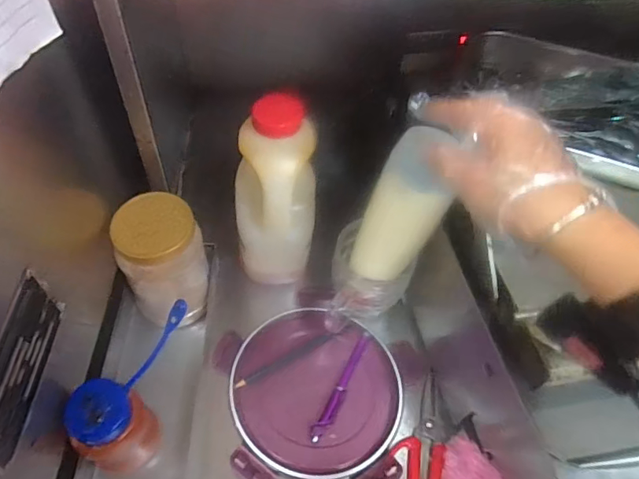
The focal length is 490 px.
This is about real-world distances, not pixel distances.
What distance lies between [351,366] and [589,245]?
35.8 cm

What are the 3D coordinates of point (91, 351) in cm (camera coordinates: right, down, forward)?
(-24.9, 12.1, 51.2)

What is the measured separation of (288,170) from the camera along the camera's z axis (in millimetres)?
533

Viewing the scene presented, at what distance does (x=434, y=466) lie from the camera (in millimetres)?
564

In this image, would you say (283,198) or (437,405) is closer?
(283,198)

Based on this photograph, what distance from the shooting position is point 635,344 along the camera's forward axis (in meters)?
0.316

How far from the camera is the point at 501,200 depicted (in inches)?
13.57

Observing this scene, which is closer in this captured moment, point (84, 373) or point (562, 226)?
point (562, 226)

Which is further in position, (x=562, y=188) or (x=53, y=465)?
(x=53, y=465)

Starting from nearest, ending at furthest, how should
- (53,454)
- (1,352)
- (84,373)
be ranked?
(1,352)
(53,454)
(84,373)

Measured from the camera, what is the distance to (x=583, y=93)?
0.517 meters

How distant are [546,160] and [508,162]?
0.026 meters

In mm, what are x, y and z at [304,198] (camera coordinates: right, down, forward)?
(-20, -50, 583)

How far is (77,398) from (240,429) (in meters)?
0.195

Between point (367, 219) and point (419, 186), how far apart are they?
7.7cm

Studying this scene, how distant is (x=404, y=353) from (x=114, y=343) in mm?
370

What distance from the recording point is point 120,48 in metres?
0.446

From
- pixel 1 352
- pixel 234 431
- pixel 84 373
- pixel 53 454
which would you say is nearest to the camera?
pixel 1 352

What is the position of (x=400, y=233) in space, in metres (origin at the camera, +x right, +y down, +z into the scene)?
(0.085, -0.008, 0.532)

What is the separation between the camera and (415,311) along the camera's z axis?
0.643 metres

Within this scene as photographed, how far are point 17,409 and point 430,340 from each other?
0.459 meters

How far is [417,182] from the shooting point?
49.8cm

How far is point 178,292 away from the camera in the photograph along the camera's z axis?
0.602 meters
